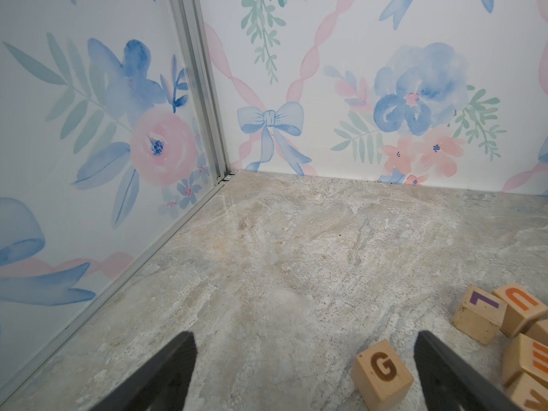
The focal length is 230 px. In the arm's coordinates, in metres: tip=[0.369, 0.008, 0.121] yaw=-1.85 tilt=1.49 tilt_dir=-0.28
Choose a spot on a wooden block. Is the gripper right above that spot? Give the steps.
Wooden block: pixel (383, 378)
Spot straight below the gripper: below the picture
Offset right in the picture ≈ 0.052 m
Offset up in the picture ≈ 0.023 m
Picture right, in the arm's axes = (cos(yaw), sin(yaw)) = (cos(-1.85), sin(-1.85)) = (-0.276, -0.961)
Picture up, in the arm's axes = (-sin(yaw), cos(yaw)) = (0.961, -0.276)
Move = offset right × picture right + offset up × picture up = 0.052 × (-0.276, -0.961) + 0.023 × (0.961, -0.276) = (0.008, -0.056) m
New position = tip + move = (0.369, 0.008) + (0.008, -0.056) = (0.377, -0.048) m
Length of the move = √(0.008² + (-0.056)²) = 0.057 m
Lined up (within 0.02 m)? 0.057 ≥ 0.02, so no
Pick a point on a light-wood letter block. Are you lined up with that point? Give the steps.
Light-wood letter block: pixel (479, 315)
Spot straight below the gripper: below the picture
Offset right in the picture ≈ 0.144 m
Offset up in the picture ≈ 0.066 m
Picture right, in the arm's axes = (cos(yaw), sin(yaw)) = (cos(-1.85), sin(-1.85)) = (-0.276, -0.961)
Picture up, in the arm's axes = (-sin(yaw), cos(yaw)) = (0.961, -0.276)
Move = offset right × picture right + offset up × picture up = 0.144 × (-0.276, -0.961) + 0.066 × (0.961, -0.276) = (0.024, -0.157) m
New position = tip + move = (0.369, 0.008) + (0.024, -0.157) = (0.393, -0.149) m
Length of the move = √(0.024² + (-0.157)²) = 0.159 m
Lined up (within 0.02 m)? 0.159 ≥ 0.02, so no
